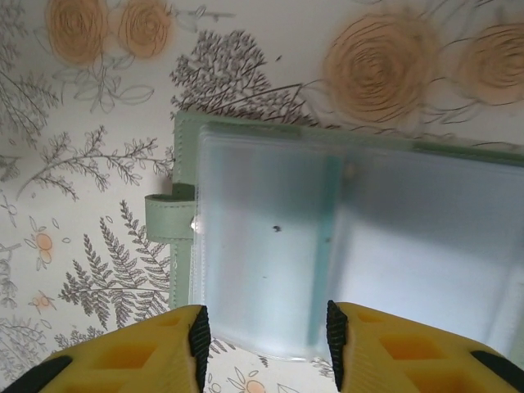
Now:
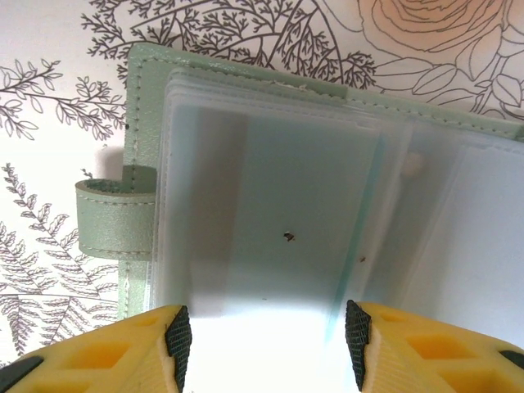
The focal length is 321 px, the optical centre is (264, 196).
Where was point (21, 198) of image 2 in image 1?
[129, 222]
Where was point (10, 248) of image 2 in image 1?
[120, 256]
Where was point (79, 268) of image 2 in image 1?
[161, 270]
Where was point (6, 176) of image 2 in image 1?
[121, 208]
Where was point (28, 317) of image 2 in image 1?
[127, 305]
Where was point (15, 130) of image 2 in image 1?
[129, 180]
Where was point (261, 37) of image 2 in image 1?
[273, 119]
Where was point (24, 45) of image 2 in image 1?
[138, 130]
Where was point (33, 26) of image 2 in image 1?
[144, 120]
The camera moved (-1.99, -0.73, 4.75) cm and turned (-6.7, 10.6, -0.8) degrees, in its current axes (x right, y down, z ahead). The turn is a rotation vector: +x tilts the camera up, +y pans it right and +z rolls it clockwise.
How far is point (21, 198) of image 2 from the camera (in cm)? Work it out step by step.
Same point in image 1: (129, 222)
Lens distortion: small
Without the rotation = (129, 222) rotated by (6.7, -10.6, 0.8) degrees = (53, 183)
Disparity in x = 53 − 21 = 32 px
Pixels from centre = 53 − 264 = -211 px
Depth = (focal length × move right − pixels from centre × move ahead) / disparity = (321 × (-1.99) − (-211) × 4.75) / 32 = (-638.79 − (-1002.25)) / 32 = 363.46 / 32 = 11.4 cm
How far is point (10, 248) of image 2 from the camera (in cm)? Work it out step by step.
Same point in image 1: (120, 256)
Lens distortion: small
Without the rotation = (120, 256) rotated by (6.7, -10.6, 0.8) degrees = (44, 219)
Disparity in x = 44 − 10 = 34 px
Pixels from centre = 44 − 264 = -220 px
Depth = (focal length × move right − pixels from centre × move ahead) / disparity = (321 × (-1.99) − (-220) × 4.75) / 34 = (-638.79 − (-1045)) / 34 = 406.21 / 34 = 11.9 cm
